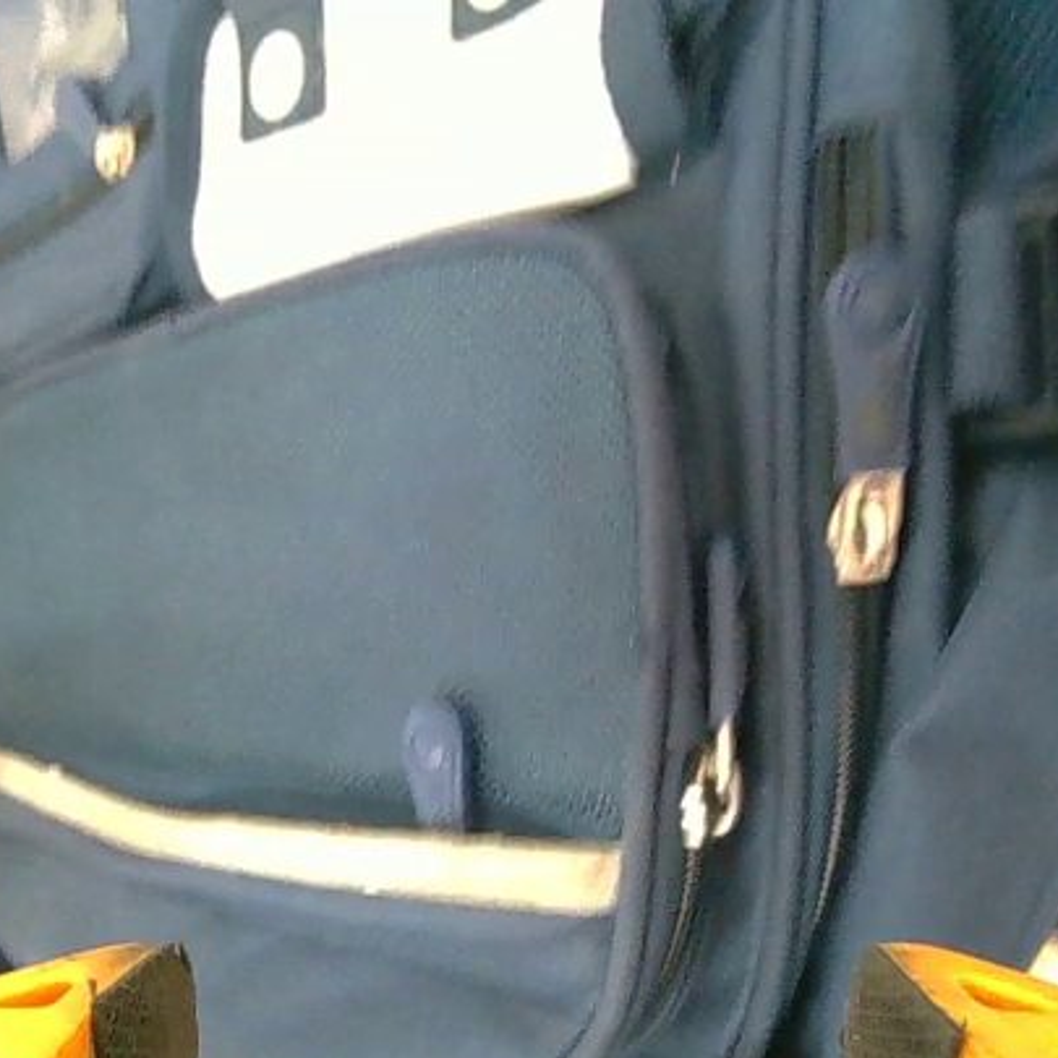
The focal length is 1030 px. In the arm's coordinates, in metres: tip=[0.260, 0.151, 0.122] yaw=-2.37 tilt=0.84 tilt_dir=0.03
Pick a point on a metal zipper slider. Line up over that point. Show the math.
Metal zipper slider: pixel (871, 314)
Where the gripper would land: (828, 877)
Offset right in the picture ≈ 0.011 m
Offset up in the picture ≈ 0.079 m
Picture right, in the arm's axes = (cos(yaw), sin(yaw)) = (cos(-2.37), sin(-2.37)) = (-0.717, -0.697)
Picture up, in the arm's axes = (-sin(yaw), cos(yaw)) = (0.697, -0.717)
Move = offset right × picture right + offset up × picture up = 0.011 × (-0.717, -0.697) + 0.079 × (0.697, -0.717) = (0.047, -0.064) m
Goal = tip + move = (0.260, 0.151) + (0.047, -0.064) = (0.307, 0.087) m
Distance to move = √(0.047² + (-0.064)²) = 0.079 m
Lined up before moving (within 0.02 m)? 0.079 ≥ 0.02, so no
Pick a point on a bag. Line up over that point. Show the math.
Bag: pixel (581, 602)
Where the gripper would land: (828, 877)
Offset right in the picture ≈ -0.030 m
Offset up in the picture ≈ 0.041 m
Picture right, in the arm's axes = (cos(yaw), sin(yaw)) = (cos(-2.37), sin(-2.37)) = (-0.717, -0.697)
Picture up, in the arm's axes = (-sin(yaw), cos(yaw)) = (0.697, -0.717)
Move = offset right × picture right + offset up × picture up = -0.030 × (-0.717, -0.697) + 0.041 × (0.697, -0.717) = (0.050, -0.008) m
Goal = tip + move = (0.260, 0.151) + (0.050, -0.008) = (0.310, 0.143) m
Distance to move = √(0.050² + (-0.008)²) = 0.051 m
Lined up before moving (within 0.02 m)? 0.051 ≥ 0.02, so no
